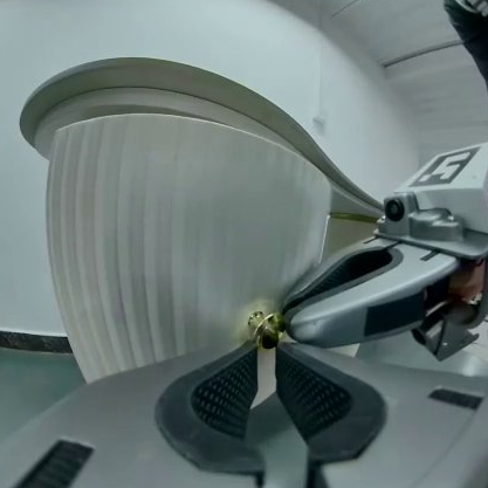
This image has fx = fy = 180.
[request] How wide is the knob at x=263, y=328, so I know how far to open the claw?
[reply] 2.0 centimeters
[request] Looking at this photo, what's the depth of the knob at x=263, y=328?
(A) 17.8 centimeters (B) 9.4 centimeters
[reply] B
